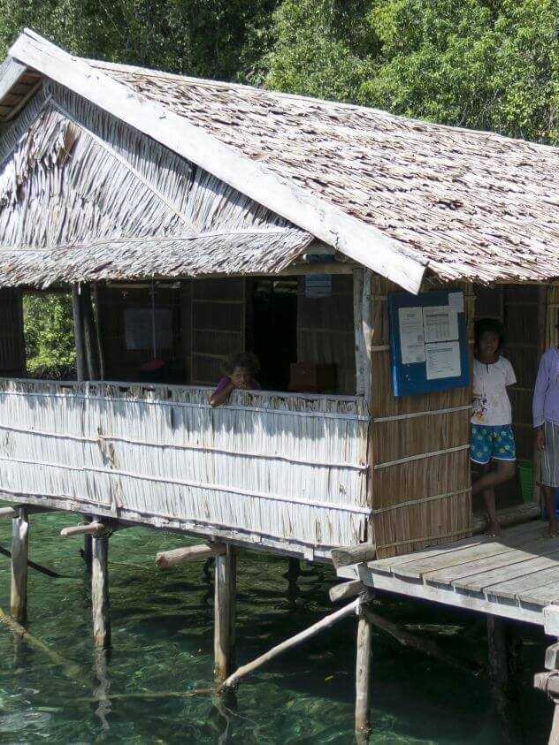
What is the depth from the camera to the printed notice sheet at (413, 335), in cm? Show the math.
Edge pixels: (411, 307), (412, 364)
Actual span parallel to the image plane ≈ 37.7 cm
Span in pixels = √((412 − 411)² + (364 − 307)²) = 57 px
Focal length ≈ 1020 px
Depth = focal length × actual span / span in pixels = 1020 × 37.7 / 57 = 674.6 cm
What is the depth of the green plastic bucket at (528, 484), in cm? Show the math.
Edge pixels: (526, 460), (527, 503)
Actual span parallel to the image plane ≈ 36.0 cm
Span in pixels = √((527 − 526)² + (503 − 460)²) = 43 px
Depth = focal length × actual span / span in pixels = 1020 × 36.0 / 43 = 854.0 cm
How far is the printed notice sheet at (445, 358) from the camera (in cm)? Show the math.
Edge pixels: (443, 341), (443, 379)
Actual span parallel to the image plane ≈ 25.5 cm
Span in pixels = 379 − 341 = 38 px
Depth = focal length × actual span / span in pixels = 1020 × 25.5 / 38 = 684.5 cm
